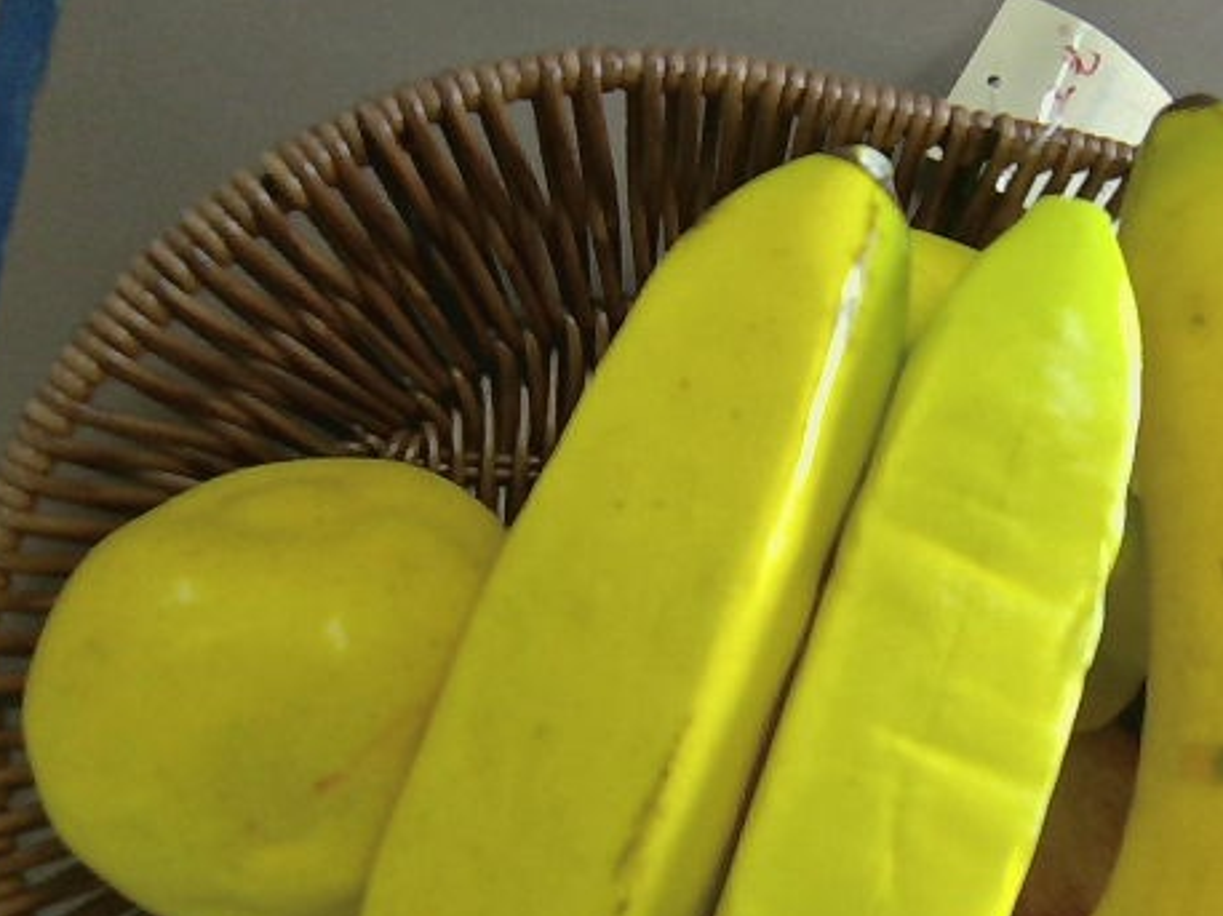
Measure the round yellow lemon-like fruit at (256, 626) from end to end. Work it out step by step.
Physical span ≈ 6.7 cm
Edges: (151, 911), (318, 460)
Span in the image = √((318 − 151)² + (911 − 460)²) = 481 px
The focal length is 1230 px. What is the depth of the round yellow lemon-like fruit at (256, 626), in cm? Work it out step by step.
Distance = focal length × physical span / span in the image = 1230 × 6.7 / 481 = 17.1 cm
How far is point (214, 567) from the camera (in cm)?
16.2
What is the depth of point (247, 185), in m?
0.18
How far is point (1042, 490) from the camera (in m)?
0.15
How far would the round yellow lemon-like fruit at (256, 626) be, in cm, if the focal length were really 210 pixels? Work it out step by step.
Distance = focal length × physical span / span in the image = 210 × 6.7 / 481 = 2.9 cm
